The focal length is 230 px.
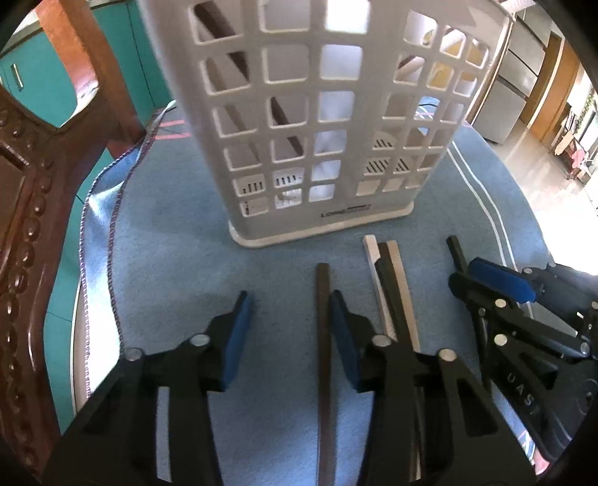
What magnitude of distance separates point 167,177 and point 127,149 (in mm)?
65

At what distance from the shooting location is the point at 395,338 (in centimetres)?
10.7

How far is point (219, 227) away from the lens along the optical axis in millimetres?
136

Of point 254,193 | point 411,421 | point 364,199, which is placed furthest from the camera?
point 364,199

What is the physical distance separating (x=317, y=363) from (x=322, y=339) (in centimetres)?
1.3

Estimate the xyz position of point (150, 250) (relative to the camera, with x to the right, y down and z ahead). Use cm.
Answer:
(-8.5, 0.5, 12.3)

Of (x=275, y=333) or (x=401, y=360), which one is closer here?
(x=401, y=360)

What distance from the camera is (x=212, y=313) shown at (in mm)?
112

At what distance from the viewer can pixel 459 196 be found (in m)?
0.151

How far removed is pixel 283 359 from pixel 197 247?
8.0 centimetres

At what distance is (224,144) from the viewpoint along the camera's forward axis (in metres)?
0.071

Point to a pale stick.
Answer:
(409, 69)

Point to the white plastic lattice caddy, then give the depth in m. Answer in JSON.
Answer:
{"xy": [321, 123], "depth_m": 0.072}

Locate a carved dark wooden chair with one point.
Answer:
(26, 232)

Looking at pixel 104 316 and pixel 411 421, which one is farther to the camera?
pixel 104 316

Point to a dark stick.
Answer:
(278, 112)

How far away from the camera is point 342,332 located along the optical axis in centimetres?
9.3

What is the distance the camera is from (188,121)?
62 mm

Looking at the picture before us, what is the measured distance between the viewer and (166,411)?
8.8 cm

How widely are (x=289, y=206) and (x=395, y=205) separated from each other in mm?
71

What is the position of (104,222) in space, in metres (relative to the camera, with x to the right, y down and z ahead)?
(-0.146, -0.015, 0.138)
